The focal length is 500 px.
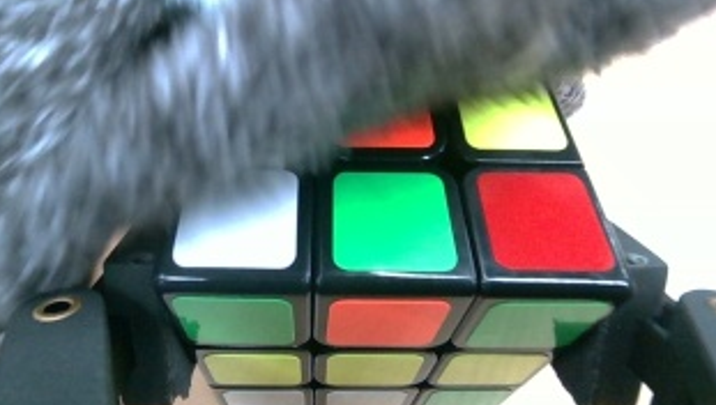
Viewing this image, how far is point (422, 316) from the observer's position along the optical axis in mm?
72

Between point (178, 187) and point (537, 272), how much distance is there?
51 mm

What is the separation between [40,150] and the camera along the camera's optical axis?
0.279 ft

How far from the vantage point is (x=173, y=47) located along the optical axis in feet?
0.273

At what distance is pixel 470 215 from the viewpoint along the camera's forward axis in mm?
74

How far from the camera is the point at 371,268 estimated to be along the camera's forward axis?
0.068 meters

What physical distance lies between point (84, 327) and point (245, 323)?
22 mm

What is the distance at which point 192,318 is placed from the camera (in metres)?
0.071

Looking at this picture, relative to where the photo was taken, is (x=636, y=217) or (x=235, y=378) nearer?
(x=235, y=378)

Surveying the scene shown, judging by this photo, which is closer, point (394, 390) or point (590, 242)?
point (590, 242)

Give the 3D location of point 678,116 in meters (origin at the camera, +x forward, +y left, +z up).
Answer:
(0.257, -0.158, 0.043)

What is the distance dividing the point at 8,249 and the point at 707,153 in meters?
0.280

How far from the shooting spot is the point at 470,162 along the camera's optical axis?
0.080 m

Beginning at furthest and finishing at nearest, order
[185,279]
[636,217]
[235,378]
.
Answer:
[636,217] → [235,378] → [185,279]

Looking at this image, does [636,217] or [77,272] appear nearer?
[77,272]

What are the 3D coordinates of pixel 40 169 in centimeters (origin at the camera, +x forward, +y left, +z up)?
(8.5, 5.7, 0.6)

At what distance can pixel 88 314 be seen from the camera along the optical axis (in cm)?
6.2

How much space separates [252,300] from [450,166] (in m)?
0.036

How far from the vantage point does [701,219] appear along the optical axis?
0.728 feet

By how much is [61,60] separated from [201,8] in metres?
0.028

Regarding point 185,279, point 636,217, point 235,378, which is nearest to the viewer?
point 185,279

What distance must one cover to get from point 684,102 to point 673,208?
7.5cm

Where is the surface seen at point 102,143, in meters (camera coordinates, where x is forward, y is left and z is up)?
(0.083, 0.045, 0.010)
